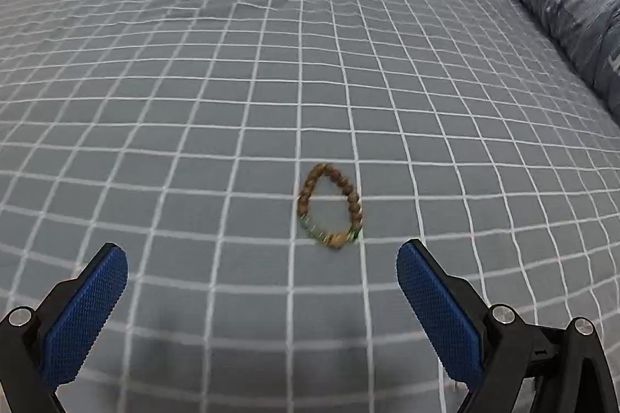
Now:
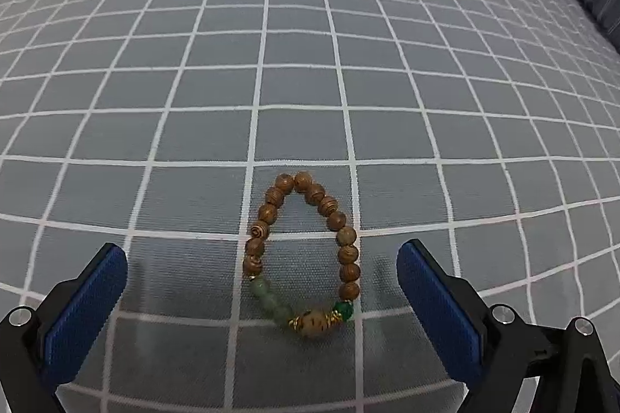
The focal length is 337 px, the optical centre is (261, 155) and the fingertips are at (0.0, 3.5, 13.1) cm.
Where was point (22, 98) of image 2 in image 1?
[128, 113]
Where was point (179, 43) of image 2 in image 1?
[244, 87]
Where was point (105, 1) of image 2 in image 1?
[180, 48]
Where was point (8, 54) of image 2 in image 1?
[107, 79]
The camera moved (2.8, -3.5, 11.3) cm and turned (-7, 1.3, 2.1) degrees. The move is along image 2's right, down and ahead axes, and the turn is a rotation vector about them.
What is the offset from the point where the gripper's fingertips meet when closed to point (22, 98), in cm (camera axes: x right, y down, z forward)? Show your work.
Same point in image 1: (128, 113)
Lens distortion: too large to triangulate
Depth ≈ 19.0 cm
Right of the camera ≈ -16.7 cm
Down from the camera ≈ -4.0 cm
From the fingertips = (right, down, depth) − fingertips = (-16.7, -4.0, 19.0) − (0.0, 3.5, 13.1) = (-16.7, -7.5, 5.9) cm
Would closing now pinch that exact spot? no
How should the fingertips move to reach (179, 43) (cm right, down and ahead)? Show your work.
Same point in image 1: (244, 87)
Lens distortion: too large to triangulate
Depth ≈ 22.0 cm
Right of the camera ≈ -5.7 cm
Down from the camera ≈ -7.8 cm
From the fingertips = (right, down, depth) − fingertips = (-5.7, -7.8, 22.0) − (0.0, 3.5, 13.1) = (-5.7, -11.3, 8.9) cm
Would closing now pinch that exact spot? no
